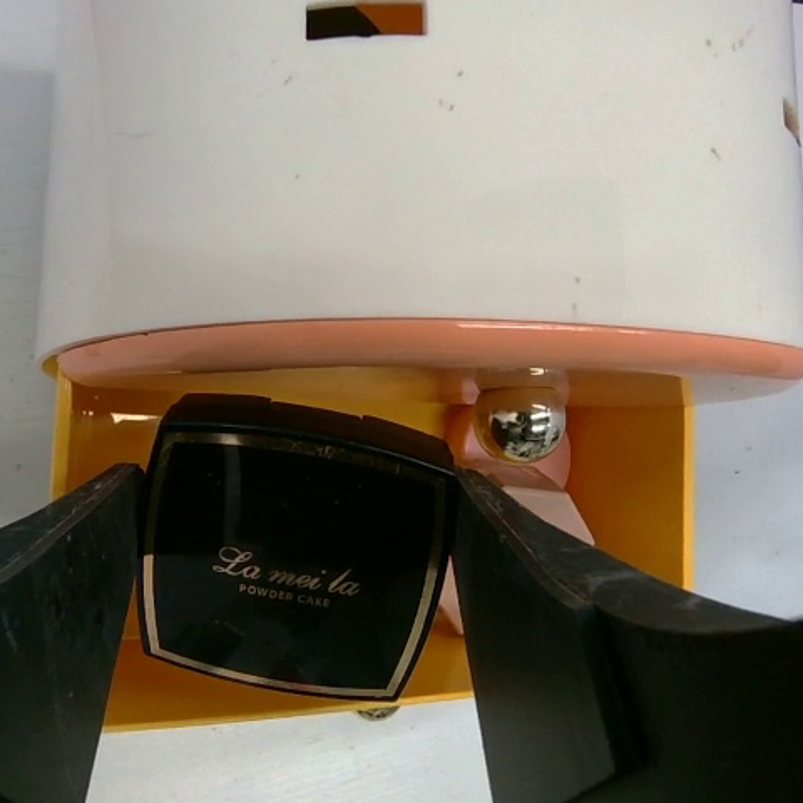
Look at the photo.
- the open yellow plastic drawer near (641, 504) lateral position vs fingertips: 13.0 centimetres right
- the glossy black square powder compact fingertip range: 2.2 centimetres
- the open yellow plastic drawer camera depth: 25.2 centimetres
